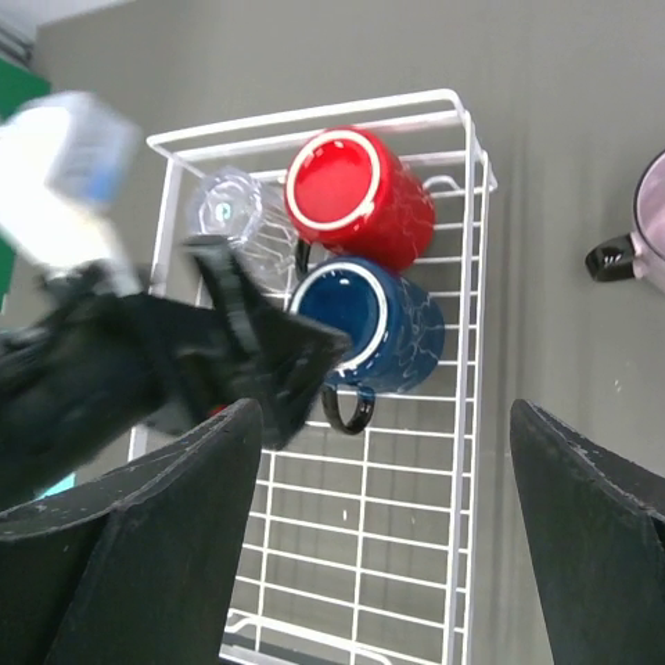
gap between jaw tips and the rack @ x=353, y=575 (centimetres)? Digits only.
35.0

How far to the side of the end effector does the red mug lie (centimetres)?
2.5 to the left

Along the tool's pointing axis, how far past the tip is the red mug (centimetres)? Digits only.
21.5

